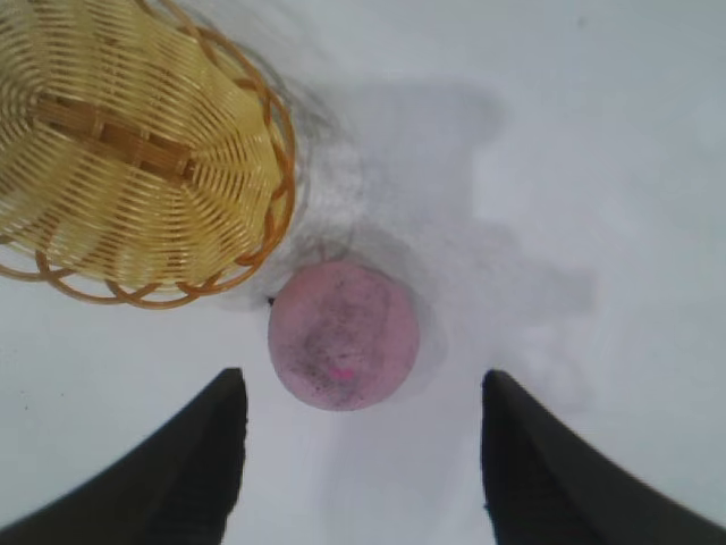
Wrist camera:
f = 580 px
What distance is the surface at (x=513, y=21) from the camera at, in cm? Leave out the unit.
23.9

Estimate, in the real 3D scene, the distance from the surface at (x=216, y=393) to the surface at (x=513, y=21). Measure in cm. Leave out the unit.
20.0

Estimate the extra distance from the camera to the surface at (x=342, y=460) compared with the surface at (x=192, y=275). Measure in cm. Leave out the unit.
4.0

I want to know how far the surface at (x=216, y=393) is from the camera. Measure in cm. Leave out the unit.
10.7

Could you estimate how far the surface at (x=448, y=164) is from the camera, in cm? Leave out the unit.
24.8

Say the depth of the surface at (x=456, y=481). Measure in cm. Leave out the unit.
27.2

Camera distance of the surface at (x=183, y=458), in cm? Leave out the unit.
8.6

